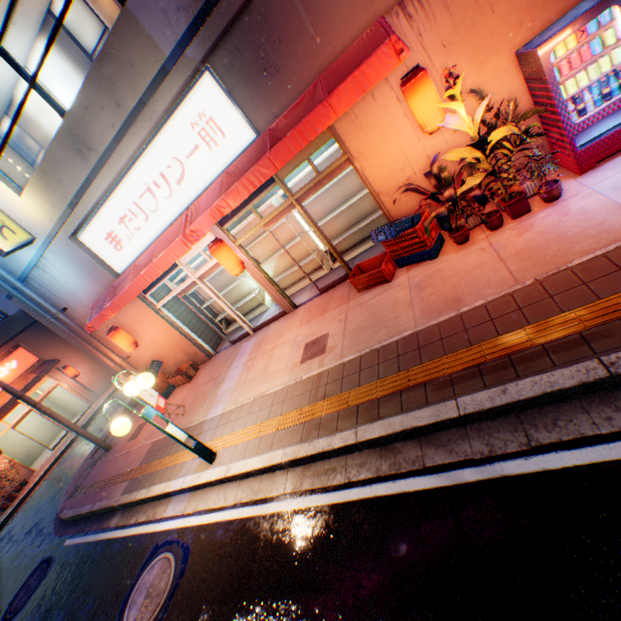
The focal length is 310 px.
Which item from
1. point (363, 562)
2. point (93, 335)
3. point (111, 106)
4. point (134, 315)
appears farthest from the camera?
point (93, 335)

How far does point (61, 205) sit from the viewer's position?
808 centimetres

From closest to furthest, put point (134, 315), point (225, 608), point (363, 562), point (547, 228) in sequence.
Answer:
point (363, 562), point (225, 608), point (547, 228), point (134, 315)

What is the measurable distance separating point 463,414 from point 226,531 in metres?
3.97

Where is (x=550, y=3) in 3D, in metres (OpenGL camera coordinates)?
(3.55, 4.54, -4.59)

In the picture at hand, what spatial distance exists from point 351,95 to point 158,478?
334 inches

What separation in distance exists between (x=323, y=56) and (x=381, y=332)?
5085 mm

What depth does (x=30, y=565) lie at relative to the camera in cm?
864

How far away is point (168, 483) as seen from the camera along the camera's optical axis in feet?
21.4

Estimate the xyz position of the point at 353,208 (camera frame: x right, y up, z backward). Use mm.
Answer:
(1211, 2872, -8711)

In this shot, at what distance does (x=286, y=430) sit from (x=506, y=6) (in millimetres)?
7443

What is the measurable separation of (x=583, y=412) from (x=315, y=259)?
780cm

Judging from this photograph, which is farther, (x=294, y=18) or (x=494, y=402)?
(x=294, y=18)

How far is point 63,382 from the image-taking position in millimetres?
18859

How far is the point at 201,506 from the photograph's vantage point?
561 cm

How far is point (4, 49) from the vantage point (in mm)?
6371

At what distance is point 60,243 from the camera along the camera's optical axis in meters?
8.83

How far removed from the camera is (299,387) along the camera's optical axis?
595 cm

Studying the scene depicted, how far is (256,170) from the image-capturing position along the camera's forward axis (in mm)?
5781

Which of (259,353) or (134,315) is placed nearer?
(259,353)

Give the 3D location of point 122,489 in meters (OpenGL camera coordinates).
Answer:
(-4.71, -4.49, -7.78)

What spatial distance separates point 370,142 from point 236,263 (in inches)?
153
